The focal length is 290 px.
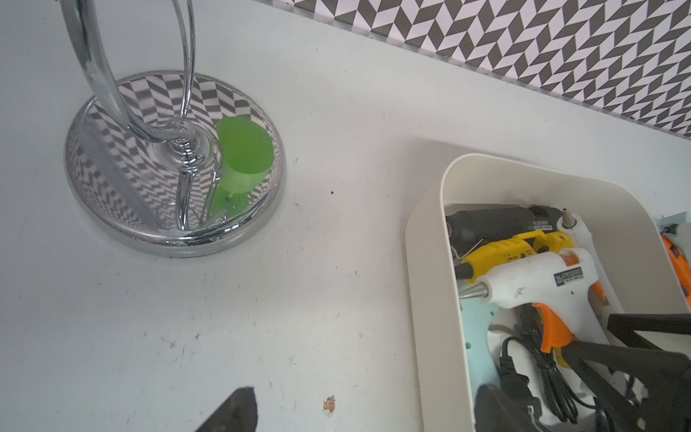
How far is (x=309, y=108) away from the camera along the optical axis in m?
0.38

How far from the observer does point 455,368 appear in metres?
0.21

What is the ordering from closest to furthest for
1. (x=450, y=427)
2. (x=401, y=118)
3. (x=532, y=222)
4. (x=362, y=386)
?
(x=450, y=427), (x=362, y=386), (x=532, y=222), (x=401, y=118)

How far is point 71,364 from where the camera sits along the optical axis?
0.673ft

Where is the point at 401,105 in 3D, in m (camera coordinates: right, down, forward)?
(0.084, -0.152, 0.432)

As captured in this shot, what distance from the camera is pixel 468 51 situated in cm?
48.6

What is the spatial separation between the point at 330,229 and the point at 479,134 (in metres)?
0.30

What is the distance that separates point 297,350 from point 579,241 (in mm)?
335

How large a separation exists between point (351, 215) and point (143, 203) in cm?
19.9

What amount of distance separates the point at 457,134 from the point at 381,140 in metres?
0.13

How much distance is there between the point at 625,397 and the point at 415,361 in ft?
0.57

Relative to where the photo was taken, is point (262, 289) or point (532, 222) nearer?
point (262, 289)

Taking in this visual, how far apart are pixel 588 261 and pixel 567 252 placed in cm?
2.1

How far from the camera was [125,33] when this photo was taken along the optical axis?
32.0 centimetres

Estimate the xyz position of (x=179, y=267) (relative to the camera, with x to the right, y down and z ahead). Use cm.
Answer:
(-14.3, 4.3, 24.9)

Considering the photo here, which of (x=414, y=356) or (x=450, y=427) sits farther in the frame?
(x=414, y=356)

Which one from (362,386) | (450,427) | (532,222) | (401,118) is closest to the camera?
(450,427)

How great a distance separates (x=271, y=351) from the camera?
0.794ft

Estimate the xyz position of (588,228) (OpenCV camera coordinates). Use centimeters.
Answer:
(32.1, 1.5, 38.2)

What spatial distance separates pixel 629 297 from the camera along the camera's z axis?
13.27 inches

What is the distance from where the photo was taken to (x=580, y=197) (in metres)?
0.35

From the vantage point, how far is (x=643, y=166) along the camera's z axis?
57.1cm

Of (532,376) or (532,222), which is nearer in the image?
(532,376)
